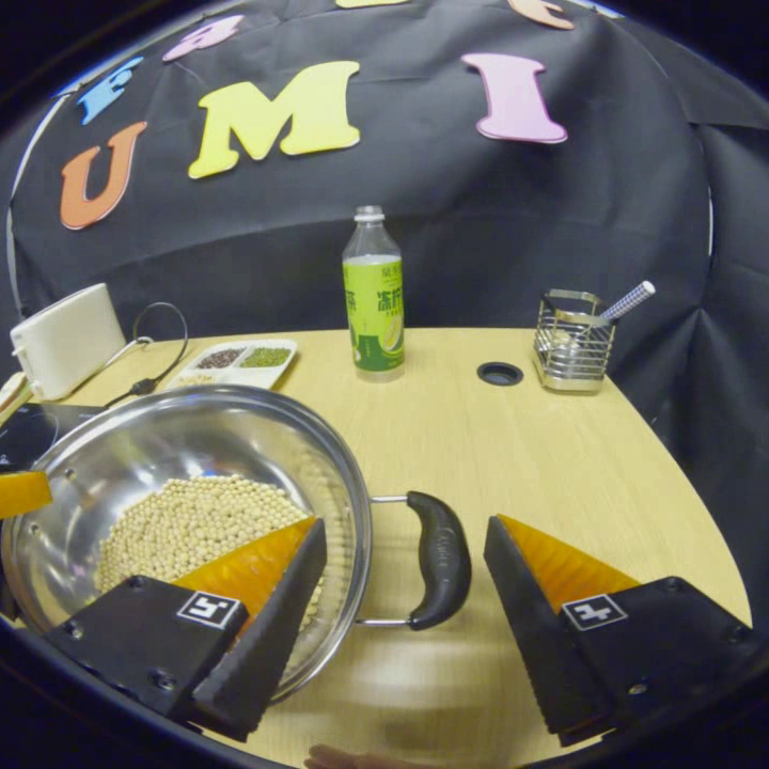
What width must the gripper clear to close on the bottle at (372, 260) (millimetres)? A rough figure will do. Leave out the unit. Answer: 59
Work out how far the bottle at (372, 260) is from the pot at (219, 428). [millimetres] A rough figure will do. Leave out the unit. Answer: 228
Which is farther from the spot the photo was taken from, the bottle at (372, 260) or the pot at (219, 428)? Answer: bottle
